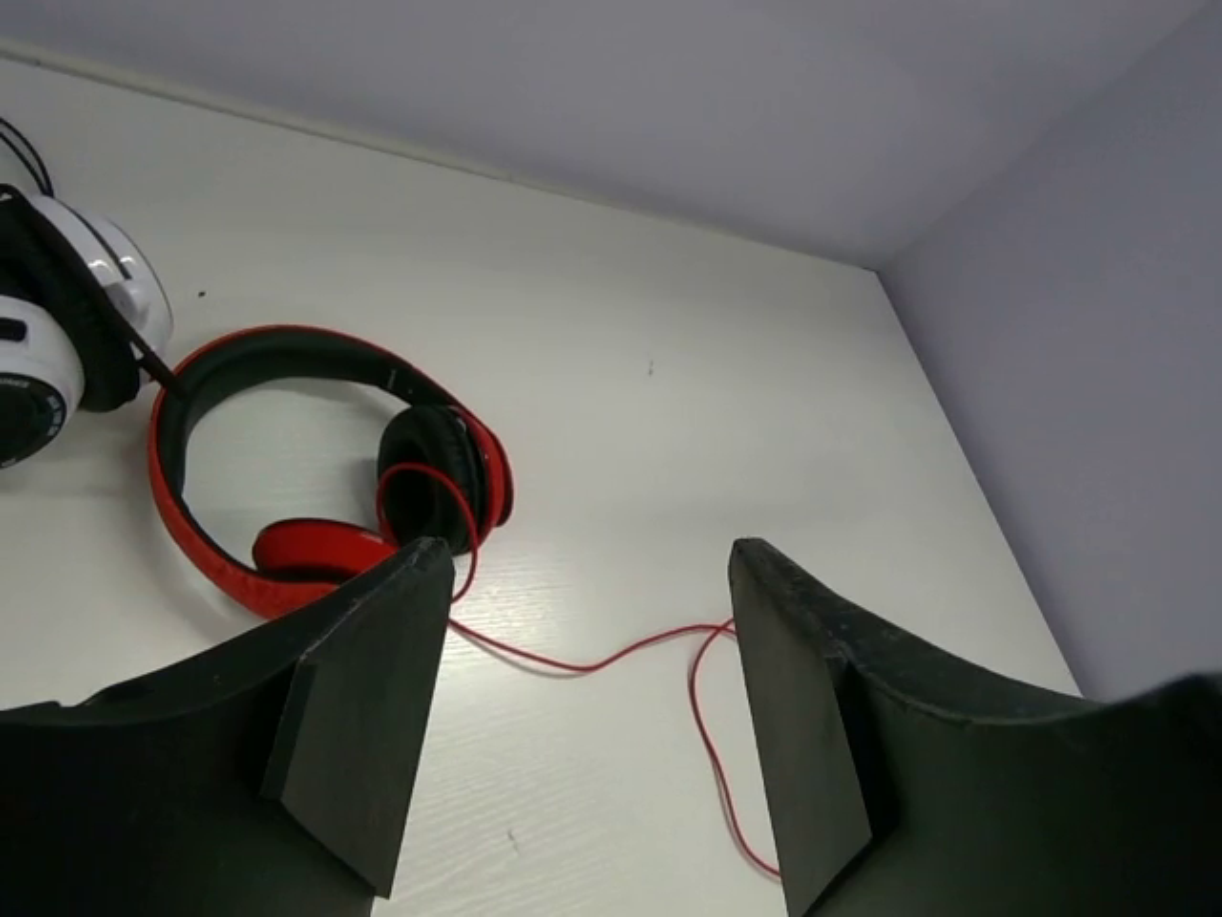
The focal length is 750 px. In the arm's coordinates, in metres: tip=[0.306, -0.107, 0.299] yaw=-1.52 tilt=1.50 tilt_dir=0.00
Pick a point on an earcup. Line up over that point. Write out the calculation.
Earcup: at (294, 549)
Going straight down, the gripper lands at: (289, 795)
Error right in the image ≈ -0.032 m
Error up in the image ≈ 0.093 m
Image right, in the arm's axes = (cos(yaw), sin(yaw)) = (cos(-1.52), sin(-1.52)) = (0.051, -0.999)
Image up, in the arm's axes = (-sin(yaw), cos(yaw)) = (0.999, 0.051)
Move = error right · image right + error up · image up = -0.032 · (0.051, -0.999) + 0.093 · (0.999, 0.051) = (0.091, 0.037) m
Goal = tip + move = (0.306, -0.107) + (0.091, 0.037) = (0.397, -0.070) m
Length of the move = √(0.091² + 0.037²) = 0.098 m
Lined up to begin with (within 0.02 m)? 0.098 ≥ 0.02, so no
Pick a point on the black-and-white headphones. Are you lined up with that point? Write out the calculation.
Black-and-white headphones: at (86, 319)
Going straight down, the gripper lands at: (289, 795)
Error right in the image ≈ -0.141 m
Error up in the image ≈ 0.165 m
Image right, in the arm's axes = (cos(yaw), sin(yaw)) = (cos(-1.52), sin(-1.52)) = (0.051, -0.999)
Image up, in the arm's axes = (-sin(yaw), cos(yaw)) = (0.999, 0.051)
Move = error right · image right + error up · image up = -0.141 · (0.051, -0.999) + 0.165 · (0.999, 0.051) = (0.158, 0.149) m
Goal = tip + move = (0.306, -0.107) + (0.158, 0.149) = (0.464, 0.042) m
Length of the move = √(0.158² + 0.149²) = 0.217 m
Lined up (within 0.02 m)? 0.217 ≥ 0.02, so no
